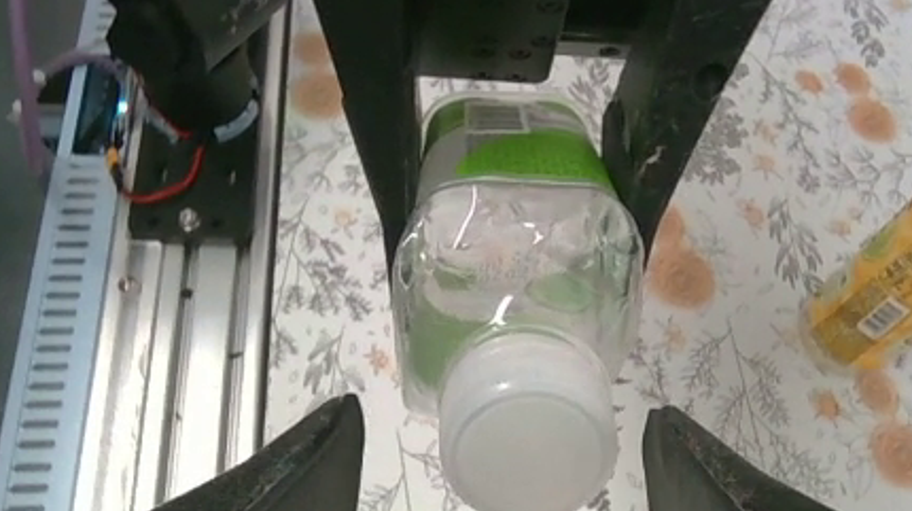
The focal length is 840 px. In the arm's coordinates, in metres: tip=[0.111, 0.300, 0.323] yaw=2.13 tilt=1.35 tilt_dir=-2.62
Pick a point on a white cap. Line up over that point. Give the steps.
White cap: at (529, 418)
Where the gripper would land: (501, 421)
Offset right in the image ≈ 0.003 m
Offset up in the image ≈ -0.002 m
Image right, in the arm's axes = (cos(yaw), sin(yaw)) = (cos(2.13), sin(2.13)) = (-0.531, 0.848)
Image up, in the arm's axes = (-sin(yaw), cos(yaw)) = (-0.848, -0.531)
Move = offset right * image right + offset up * image up = 0.003 * (-0.531, 0.848) + (-0.002) * (-0.848, -0.531) = (0.000, 0.004) m
Goal = tip + move = (0.111, 0.300) + (0.000, 0.004) = (0.111, 0.304) m
Length of the move = sqrt(0.000^2 + 0.004^2) = 0.004 m
Lined up to begin with (within 0.02 m)? 0.004 < 0.02, so yes
